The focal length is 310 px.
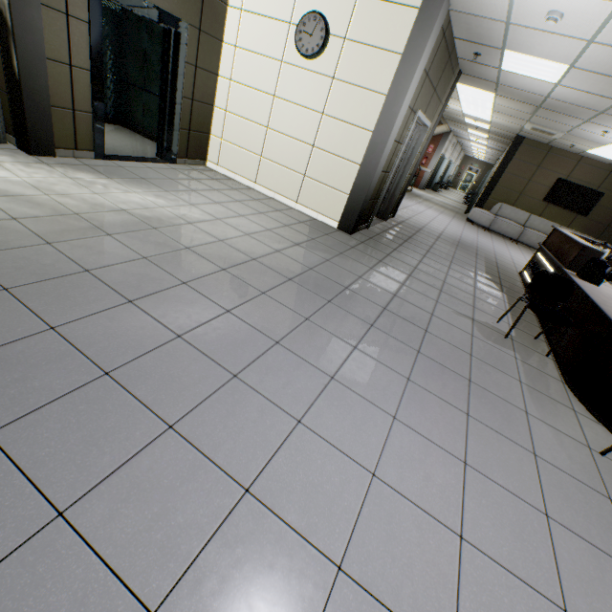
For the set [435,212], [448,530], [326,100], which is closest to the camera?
[448,530]

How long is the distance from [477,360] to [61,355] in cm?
346

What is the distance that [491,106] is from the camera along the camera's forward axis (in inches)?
335

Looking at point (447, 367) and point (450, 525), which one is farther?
point (447, 367)

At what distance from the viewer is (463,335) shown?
3.54 metres

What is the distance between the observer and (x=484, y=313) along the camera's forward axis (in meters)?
4.35

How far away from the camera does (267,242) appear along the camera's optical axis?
402 centimetres

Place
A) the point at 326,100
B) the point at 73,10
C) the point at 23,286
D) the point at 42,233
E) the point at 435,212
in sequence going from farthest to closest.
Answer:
the point at 435,212 > the point at 326,100 > the point at 73,10 > the point at 42,233 > the point at 23,286

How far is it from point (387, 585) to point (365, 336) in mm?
1824

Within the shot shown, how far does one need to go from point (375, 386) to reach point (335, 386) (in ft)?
1.13

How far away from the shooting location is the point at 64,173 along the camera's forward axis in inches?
150

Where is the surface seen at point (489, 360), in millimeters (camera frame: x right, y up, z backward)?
(1932, -570, -3229)

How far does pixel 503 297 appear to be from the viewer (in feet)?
17.3

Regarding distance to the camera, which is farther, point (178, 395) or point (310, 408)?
point (310, 408)

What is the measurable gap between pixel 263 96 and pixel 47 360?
5572 millimetres

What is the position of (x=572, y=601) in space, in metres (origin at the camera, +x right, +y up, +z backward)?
(1.28, -1.41, -1.47)

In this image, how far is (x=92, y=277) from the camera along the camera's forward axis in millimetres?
2336

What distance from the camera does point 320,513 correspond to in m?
1.44

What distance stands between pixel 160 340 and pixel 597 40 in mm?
5841

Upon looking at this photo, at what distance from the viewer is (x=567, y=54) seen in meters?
4.22

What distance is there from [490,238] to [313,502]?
1166 cm

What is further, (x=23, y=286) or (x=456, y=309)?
(x=456, y=309)

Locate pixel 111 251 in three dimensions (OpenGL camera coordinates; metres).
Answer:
(-1.73, 0.49, -2.72)
